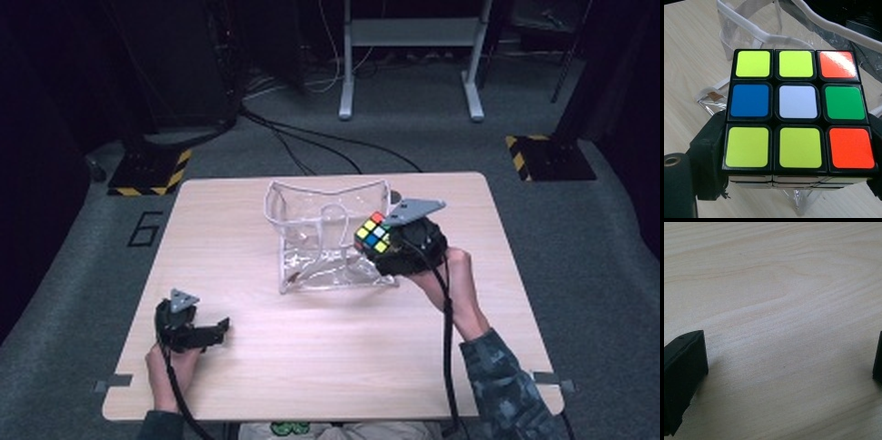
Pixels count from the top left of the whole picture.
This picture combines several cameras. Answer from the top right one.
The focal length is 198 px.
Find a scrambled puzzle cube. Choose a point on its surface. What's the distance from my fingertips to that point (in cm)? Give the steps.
Where the fingertips would meet: pixel (789, 120), depth ≈ 11.2 cm
Scrambled puzzle cube: pixel (799, 113), depth ≈ 7.3 cm
Forward = object depth - fingertip depth = 7.3 - 11.2 = -3.9 cm
Right of the fingertips ≈ 0.1 cm
Down from the fingertips ≈ -0.5 cm
Distance = √(forward² + right² + down²) = √((-3.9)² + 0.1² + (-0.5)²) = 3.9 cm
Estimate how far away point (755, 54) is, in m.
0.086
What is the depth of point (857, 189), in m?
0.300
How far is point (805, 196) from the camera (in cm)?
27.9
